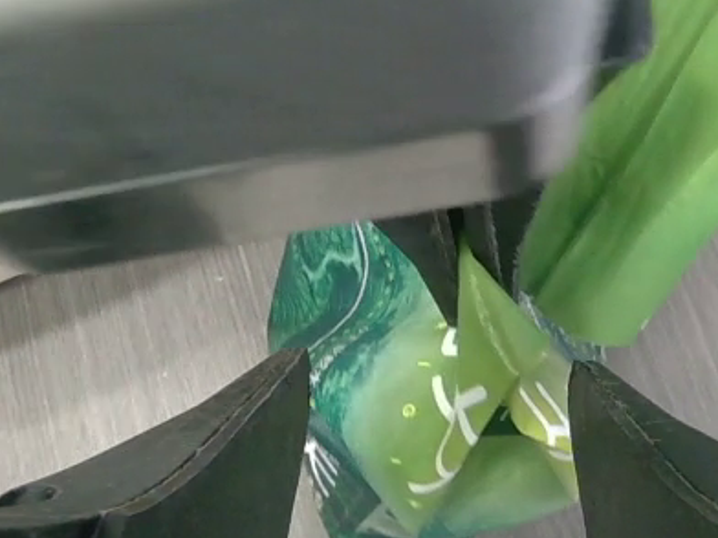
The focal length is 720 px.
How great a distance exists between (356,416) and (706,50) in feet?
0.431

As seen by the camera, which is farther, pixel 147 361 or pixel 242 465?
pixel 147 361

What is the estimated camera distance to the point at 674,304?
0.369 m

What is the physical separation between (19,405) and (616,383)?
309 millimetres

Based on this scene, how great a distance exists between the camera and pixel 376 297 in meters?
0.229

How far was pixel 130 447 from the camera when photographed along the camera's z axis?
9.8cm

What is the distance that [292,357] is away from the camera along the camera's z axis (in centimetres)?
14.4

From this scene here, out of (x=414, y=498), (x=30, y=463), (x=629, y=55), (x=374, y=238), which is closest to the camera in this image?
(x=629, y=55)

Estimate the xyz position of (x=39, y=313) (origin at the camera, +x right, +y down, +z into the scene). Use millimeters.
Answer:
(-153, 22, 365)

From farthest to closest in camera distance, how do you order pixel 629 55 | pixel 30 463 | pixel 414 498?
pixel 30 463, pixel 414 498, pixel 629 55

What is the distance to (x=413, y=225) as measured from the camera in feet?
0.480

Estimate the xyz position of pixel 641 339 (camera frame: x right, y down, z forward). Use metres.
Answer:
(0.149, 0.037, 0.362)

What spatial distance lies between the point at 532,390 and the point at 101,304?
265 millimetres

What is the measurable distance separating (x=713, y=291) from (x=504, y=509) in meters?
0.240

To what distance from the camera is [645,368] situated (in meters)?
0.357

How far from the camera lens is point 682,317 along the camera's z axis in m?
0.366

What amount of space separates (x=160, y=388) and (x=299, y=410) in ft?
0.746

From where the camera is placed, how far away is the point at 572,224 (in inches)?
7.33

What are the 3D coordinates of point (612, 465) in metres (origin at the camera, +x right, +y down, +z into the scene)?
(0.038, 0.030, 0.104)

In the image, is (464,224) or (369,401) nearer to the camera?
(464,224)

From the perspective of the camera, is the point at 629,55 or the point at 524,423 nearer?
the point at 629,55

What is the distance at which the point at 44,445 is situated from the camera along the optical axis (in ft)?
1.131

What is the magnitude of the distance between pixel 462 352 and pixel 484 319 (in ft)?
0.034
